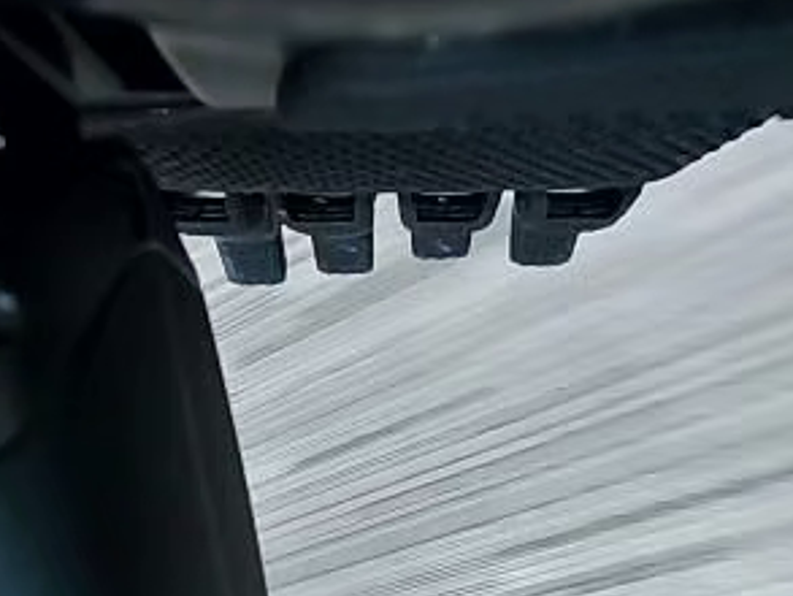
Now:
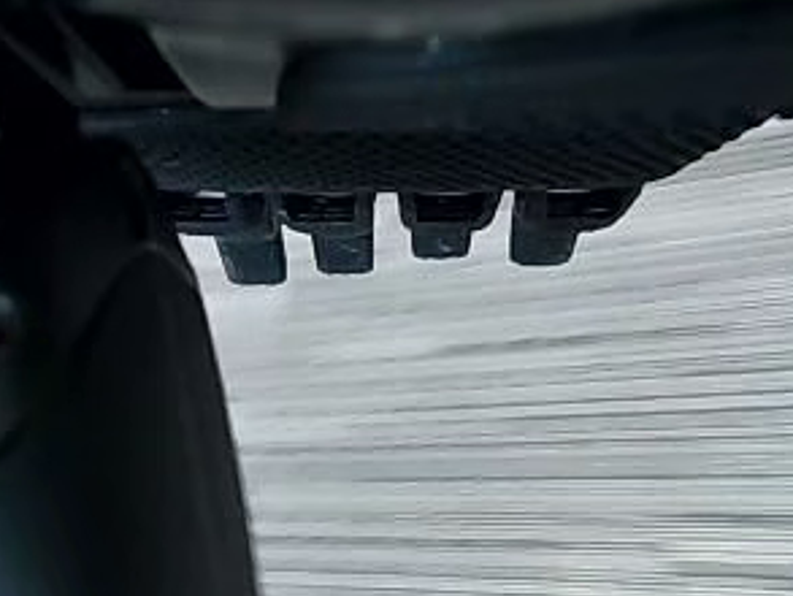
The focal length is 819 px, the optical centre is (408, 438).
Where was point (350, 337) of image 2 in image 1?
hidden
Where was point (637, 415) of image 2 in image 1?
[417, 496]
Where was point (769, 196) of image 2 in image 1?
[465, 290]
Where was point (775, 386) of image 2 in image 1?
[506, 444]
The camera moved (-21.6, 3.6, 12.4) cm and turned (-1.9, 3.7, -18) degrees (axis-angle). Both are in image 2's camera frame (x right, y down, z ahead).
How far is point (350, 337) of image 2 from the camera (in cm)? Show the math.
Match in image 1: hidden, so can't triangulate
Depth ≈ 70.7 cm
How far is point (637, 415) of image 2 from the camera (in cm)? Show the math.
Match in image 1: (417, 496)
Lens distortion: small
With the camera's turn undone = (417, 496) rotated by (1.9, -3.7, 18) degrees = (351, 461)
Parallax in x = 351 - 637 = -286 px
Pixels from centre = 351 - 408 = -57 px
Depth = (focal length * move right - pixels from centre * move ahead) / parallax = (819 * (-21.6) - (-57) * 12.4) / (-286) = (-17690.4 - (-706.8)) / (-286) = -16983.6 / (-286) = 59.4 cm
